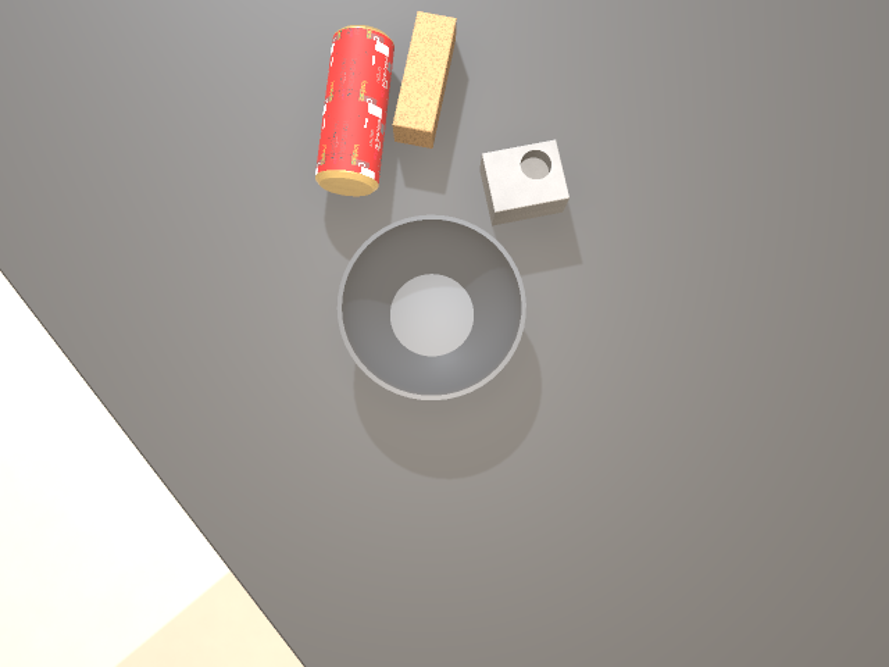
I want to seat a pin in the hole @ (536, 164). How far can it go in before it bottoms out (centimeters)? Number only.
1.8
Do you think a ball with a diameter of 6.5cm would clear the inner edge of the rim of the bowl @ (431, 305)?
Yes
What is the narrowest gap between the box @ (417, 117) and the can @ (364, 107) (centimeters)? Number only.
0.7
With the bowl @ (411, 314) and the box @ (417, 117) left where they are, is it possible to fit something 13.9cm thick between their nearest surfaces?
No
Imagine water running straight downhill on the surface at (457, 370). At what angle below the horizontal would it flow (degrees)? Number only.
41
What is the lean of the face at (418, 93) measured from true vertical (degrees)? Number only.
90
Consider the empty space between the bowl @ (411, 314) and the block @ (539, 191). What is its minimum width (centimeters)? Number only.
2.0
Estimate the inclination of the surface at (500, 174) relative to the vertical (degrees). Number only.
90
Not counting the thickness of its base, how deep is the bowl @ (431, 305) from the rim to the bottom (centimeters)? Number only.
3.8
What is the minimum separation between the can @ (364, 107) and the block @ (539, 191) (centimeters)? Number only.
8.3
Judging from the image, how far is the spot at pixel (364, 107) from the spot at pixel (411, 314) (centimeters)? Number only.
17.4
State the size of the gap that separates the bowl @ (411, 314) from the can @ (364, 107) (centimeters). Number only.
4.0
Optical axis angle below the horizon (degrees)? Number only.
81
